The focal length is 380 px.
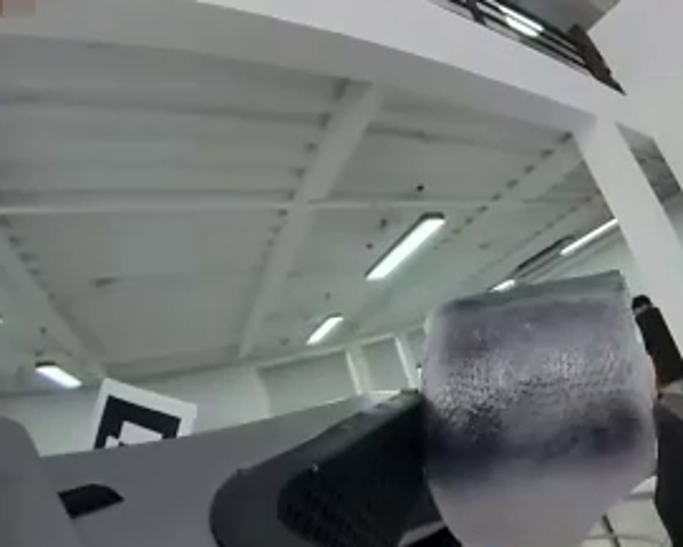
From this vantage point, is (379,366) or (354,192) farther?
(379,366)

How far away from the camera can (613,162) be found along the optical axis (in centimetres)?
174.9

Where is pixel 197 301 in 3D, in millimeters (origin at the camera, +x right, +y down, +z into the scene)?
(-1312, 261, 3783)

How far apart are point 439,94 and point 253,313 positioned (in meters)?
3.211

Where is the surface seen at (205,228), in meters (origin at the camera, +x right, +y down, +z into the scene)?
(-0.922, -0.282, 2.760)

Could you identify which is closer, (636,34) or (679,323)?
(679,323)

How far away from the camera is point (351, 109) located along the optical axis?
1.713m

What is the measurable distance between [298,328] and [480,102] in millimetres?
4080

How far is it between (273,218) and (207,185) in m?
0.639

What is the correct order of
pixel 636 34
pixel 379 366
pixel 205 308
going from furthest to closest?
pixel 379 366 > pixel 205 308 > pixel 636 34

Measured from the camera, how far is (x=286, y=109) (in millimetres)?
1843

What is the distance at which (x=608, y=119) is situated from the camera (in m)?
1.818

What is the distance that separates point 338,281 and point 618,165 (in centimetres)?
294.0

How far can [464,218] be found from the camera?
345.8cm

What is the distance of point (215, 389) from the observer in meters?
5.487

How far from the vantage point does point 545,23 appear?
2.363 m

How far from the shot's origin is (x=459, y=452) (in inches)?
3.61

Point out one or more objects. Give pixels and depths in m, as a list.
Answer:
- small frosted block [535, 417]: 0.081 m
